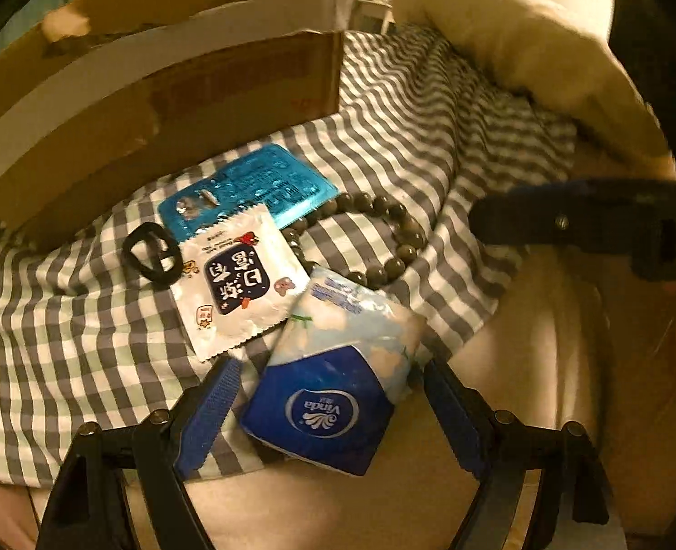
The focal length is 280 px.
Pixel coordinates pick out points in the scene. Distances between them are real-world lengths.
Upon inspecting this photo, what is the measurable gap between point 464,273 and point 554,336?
3.36 inches

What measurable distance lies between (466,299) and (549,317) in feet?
0.255

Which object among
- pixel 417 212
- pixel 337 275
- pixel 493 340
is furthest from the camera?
pixel 417 212

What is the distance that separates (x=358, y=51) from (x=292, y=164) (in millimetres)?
291

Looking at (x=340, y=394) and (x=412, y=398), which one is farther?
(x=412, y=398)

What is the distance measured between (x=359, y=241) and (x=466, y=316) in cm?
7.4

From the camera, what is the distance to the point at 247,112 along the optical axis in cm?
16.4

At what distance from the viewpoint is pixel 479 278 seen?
0.513ft

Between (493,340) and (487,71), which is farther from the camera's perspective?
(487,71)

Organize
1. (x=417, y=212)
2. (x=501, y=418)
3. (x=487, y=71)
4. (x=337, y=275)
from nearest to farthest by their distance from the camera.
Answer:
1. (x=501, y=418)
2. (x=337, y=275)
3. (x=417, y=212)
4. (x=487, y=71)

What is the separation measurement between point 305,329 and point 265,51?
165 millimetres

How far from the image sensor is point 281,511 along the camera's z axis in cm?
8.5

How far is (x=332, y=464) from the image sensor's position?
0.085 m

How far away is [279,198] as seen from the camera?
0.158m

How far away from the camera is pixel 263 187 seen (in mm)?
160

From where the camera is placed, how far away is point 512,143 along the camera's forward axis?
19.0cm

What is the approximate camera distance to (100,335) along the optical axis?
0.329 feet

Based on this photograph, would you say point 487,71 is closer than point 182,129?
No

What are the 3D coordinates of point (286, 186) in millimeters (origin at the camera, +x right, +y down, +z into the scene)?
(-31, -54, 163)

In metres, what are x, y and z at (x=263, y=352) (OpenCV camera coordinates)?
(-0.032, 0.033, 0.113)

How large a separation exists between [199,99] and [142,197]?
0.240ft

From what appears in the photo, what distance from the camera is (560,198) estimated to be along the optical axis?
6.3cm

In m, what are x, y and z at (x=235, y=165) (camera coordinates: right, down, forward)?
(-0.067, -0.073, 0.167)
